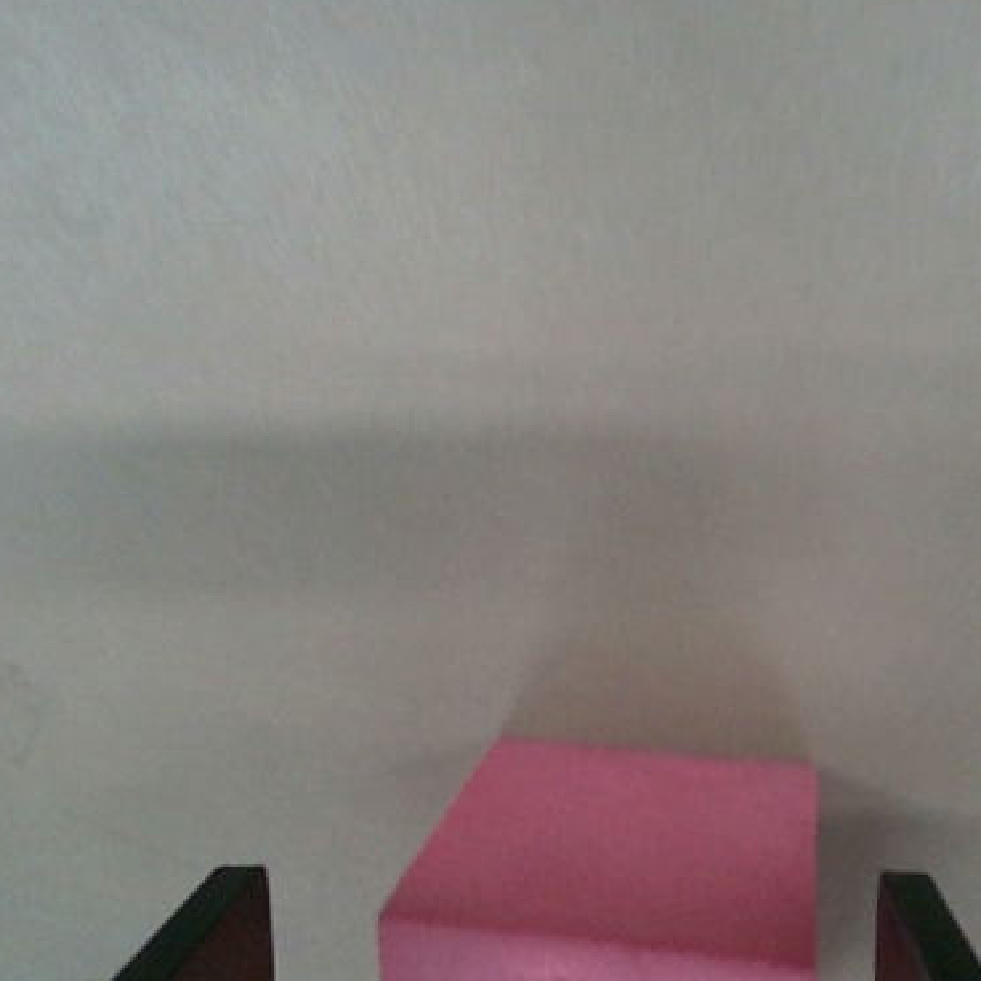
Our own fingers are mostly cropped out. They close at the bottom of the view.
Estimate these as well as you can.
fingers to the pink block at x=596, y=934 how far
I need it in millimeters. 35
